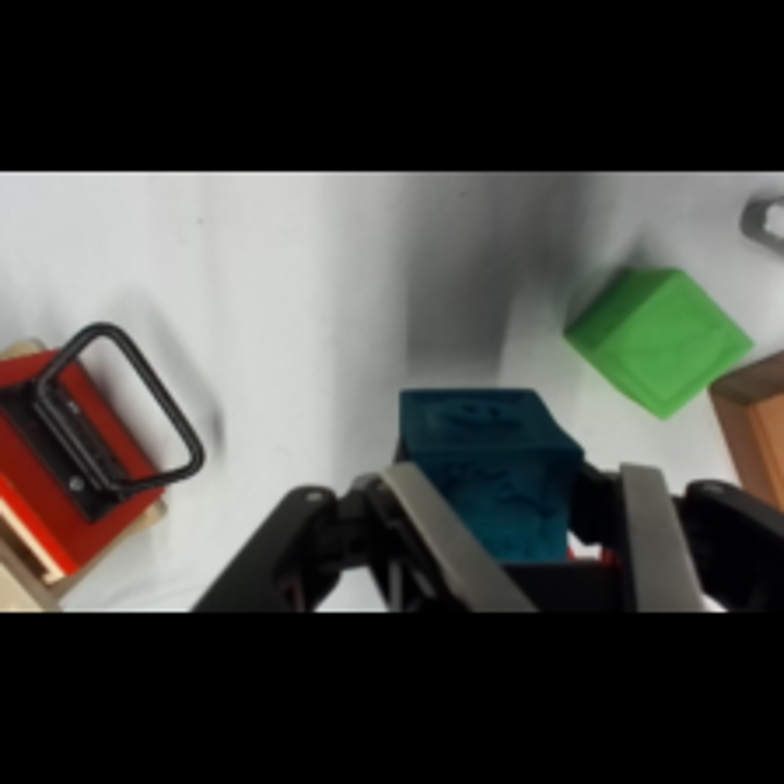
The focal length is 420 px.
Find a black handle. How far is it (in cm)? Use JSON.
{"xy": [43, 397], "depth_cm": 23.5}
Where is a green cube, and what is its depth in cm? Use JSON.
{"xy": [656, 337], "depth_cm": 20.9}
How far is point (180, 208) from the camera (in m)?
0.25
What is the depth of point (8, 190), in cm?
25.5
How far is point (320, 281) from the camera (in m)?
0.26
